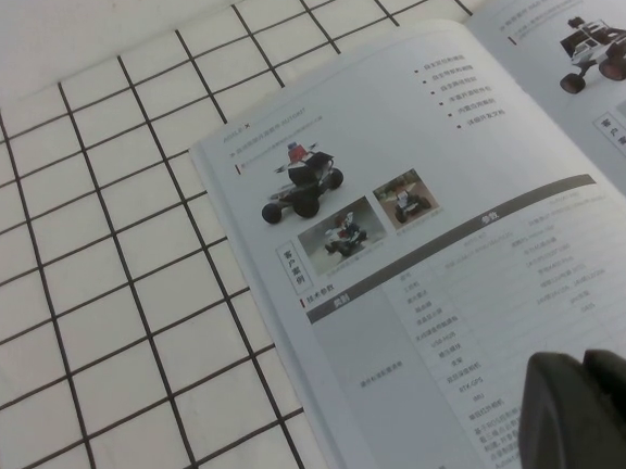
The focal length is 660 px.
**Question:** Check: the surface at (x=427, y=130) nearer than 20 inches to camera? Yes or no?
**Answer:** Yes

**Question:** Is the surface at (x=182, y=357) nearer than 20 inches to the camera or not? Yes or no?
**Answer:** Yes

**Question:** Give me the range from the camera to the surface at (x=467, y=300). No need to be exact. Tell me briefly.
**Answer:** Depth: 13 inches.

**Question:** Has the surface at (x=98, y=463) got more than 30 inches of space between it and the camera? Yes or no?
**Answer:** No

